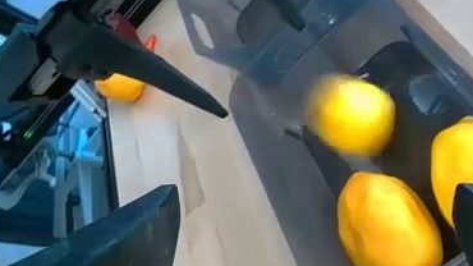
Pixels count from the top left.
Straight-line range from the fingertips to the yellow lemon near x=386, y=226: 14 cm.
